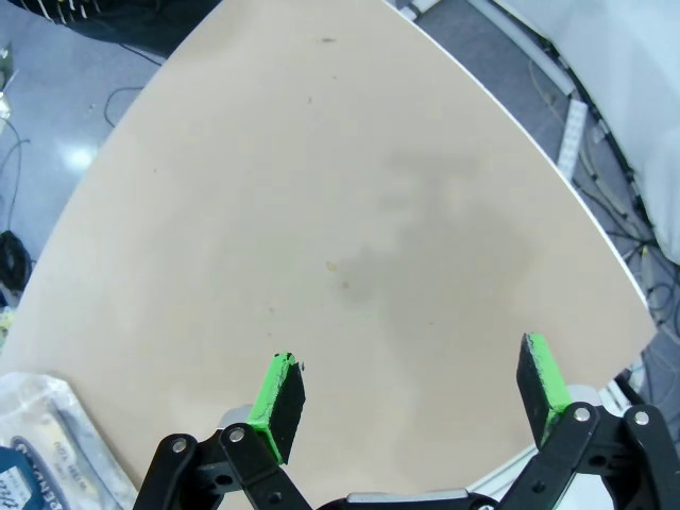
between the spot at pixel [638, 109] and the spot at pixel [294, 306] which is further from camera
the spot at pixel [638, 109]

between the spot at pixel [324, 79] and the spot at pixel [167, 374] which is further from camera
the spot at pixel [167, 374]

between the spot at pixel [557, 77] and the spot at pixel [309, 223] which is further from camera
the spot at pixel [557, 77]

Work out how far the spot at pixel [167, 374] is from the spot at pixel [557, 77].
about 1256 mm

